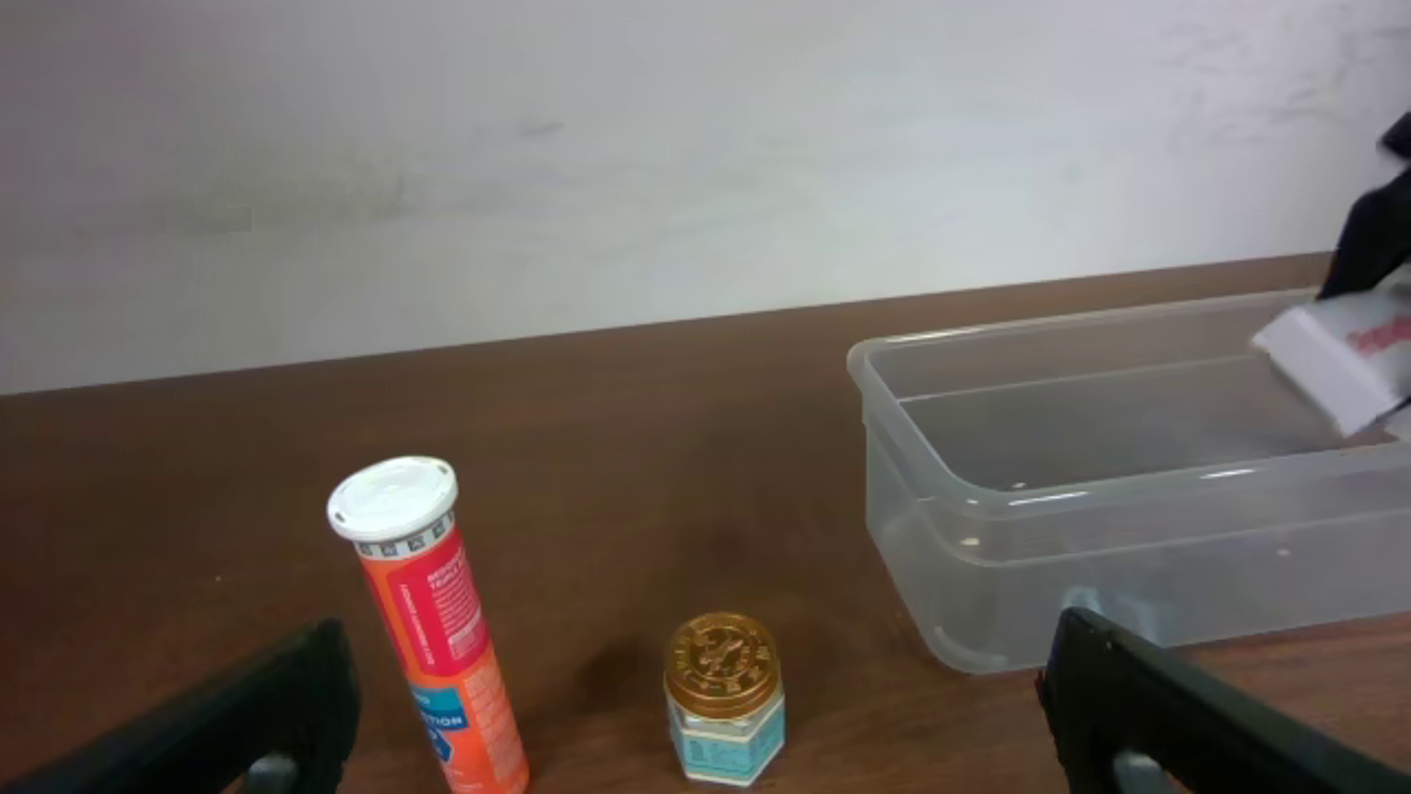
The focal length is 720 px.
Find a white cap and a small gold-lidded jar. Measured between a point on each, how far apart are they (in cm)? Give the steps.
White cap: pixel (393, 497), depth ≈ 19.7 cm
Small gold-lidded jar: pixel (722, 653), depth ≈ 24.6 cm
Gap across the image ≈ 11.0 cm
Depth gap = 24.6 - 19.7 = 4.9 cm
Distance = √(gap across the image² + depth gap²) = √(11.0² + 4.9²) = 12.0 cm
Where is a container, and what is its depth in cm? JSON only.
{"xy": [1021, 428], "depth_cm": 38.0}
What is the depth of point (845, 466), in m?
0.43
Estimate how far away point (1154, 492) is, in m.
0.25
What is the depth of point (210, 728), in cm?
6.8
